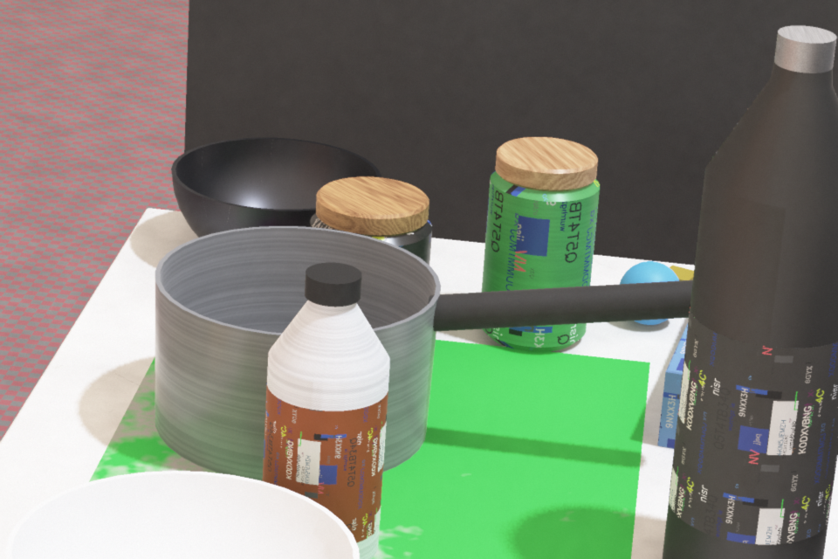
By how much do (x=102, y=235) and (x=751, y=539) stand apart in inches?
88.97

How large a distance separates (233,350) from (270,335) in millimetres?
25

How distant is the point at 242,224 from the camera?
1783mm

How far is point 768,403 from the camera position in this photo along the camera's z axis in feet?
4.562

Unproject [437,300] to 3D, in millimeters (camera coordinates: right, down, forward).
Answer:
(11, 13, 1565)

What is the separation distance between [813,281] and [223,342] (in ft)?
1.143

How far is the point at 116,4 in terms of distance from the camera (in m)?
4.573

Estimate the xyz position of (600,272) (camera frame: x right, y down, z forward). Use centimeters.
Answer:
(12.8, -0.5, 187.4)

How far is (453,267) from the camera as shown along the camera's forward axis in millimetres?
1864

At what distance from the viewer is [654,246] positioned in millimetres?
2096

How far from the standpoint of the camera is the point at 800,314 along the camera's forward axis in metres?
1.372

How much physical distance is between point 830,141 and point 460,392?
39.1 cm

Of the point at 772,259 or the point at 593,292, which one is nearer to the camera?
the point at 772,259

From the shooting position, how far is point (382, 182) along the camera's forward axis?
174.0cm

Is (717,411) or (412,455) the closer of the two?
(717,411)

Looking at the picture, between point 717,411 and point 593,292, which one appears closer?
point 717,411

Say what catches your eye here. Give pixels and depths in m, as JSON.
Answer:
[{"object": "pot", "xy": [269, 294], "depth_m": 1.668}]

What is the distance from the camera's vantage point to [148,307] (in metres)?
1.765
